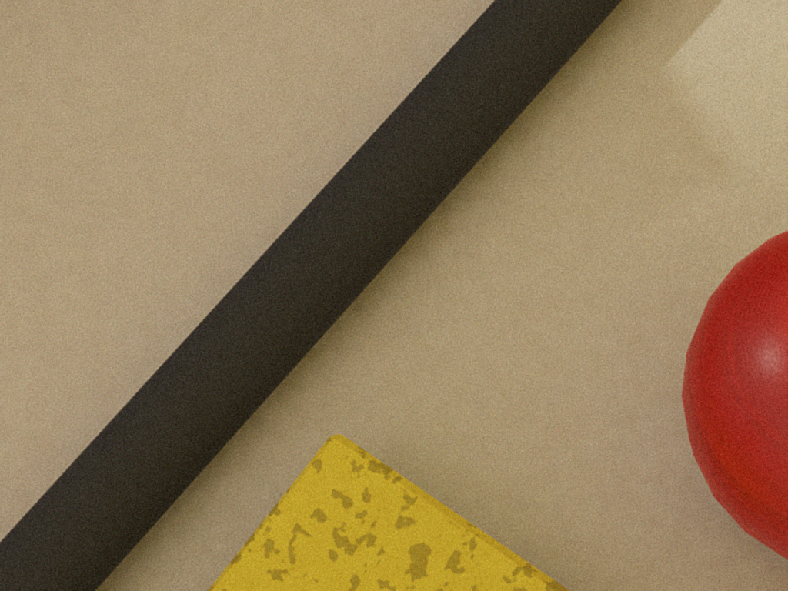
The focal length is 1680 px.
For this image, determine the depth of point (780, 388). Use centimeters.
Answer:
Roughly 32.1 cm from the viewpoint.
Along the viewing direction, how far away is point (716, 341) (centimeters)?
Answer:
Around 33.7 cm.
Tell me which of point (412, 569) and point (95, 323) sits nearer to the lens.
Answer:
Going with point (412, 569).
checking depth order, point (276, 386) or point (770, 467) nearer the camera?
Answer:
It's point (770, 467).
What distance is point (695, 201) from the camera at (centimeters)?
Answer:
It's roughly 41.9 cm from the lens.
How far apart are point (695, 201) and point (412, 569) in real space, point to point (centimeters)?
Answer:
12.1 cm
How much distance lies between point (95, 323) and point (780, 388), point to point (centimeters)?
Answer:
20.0 cm
